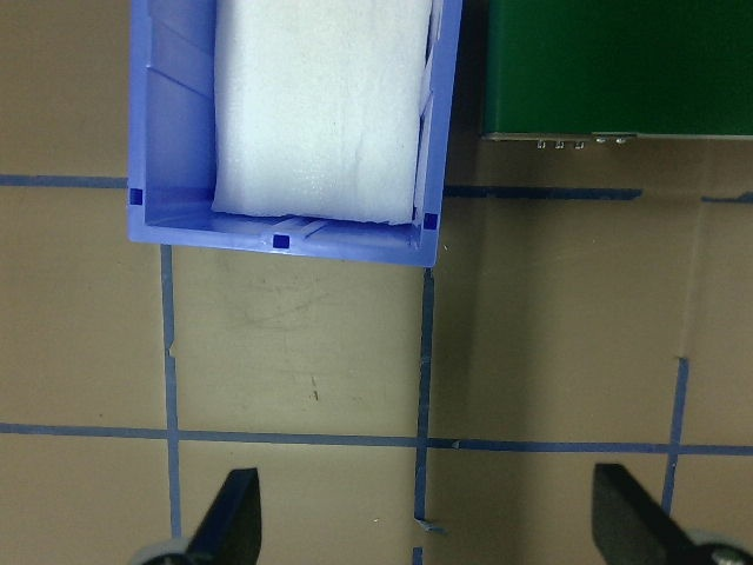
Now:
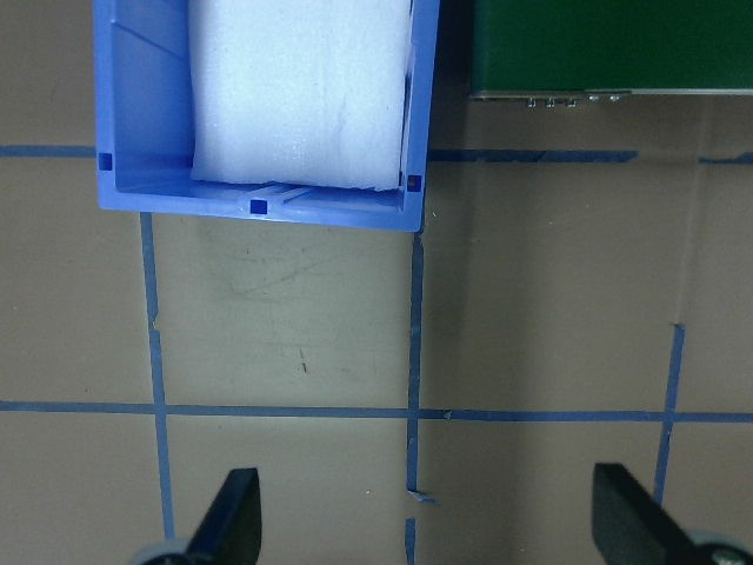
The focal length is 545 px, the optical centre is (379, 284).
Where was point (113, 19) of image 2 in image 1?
[148, 64]
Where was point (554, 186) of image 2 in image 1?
[562, 222]
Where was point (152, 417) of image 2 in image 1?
[164, 442]
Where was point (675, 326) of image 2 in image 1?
[680, 360]
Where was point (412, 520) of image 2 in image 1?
[419, 549]
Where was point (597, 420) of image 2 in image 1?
[603, 452]
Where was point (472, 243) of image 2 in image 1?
[481, 275]
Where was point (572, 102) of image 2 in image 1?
[580, 144]
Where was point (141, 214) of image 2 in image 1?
[163, 245]
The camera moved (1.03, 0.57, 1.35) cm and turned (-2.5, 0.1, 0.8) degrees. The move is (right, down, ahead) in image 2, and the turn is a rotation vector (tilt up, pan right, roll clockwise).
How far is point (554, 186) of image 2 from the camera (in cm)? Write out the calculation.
Same point in image 1: (562, 222)
Lens distortion: small
Corrected for the turn = (562, 222) rotated by (2.5, -0.1, -0.8) degrees = (561, 195)
Parallax in y = 195 − 186 = 9 px, too small to triangulate
Depth by eye ≈ 46.9 cm
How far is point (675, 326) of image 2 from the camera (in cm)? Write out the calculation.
Same point in image 1: (680, 360)
Lens distortion: small
Corrected for the turn = (680, 360) rotated by (2.5, -0.1, -0.8) degrees = (678, 332)
Parallax in y = 332 − 326 = 6 px, too small to triangulate
Depth by eye ≈ 49.4 cm
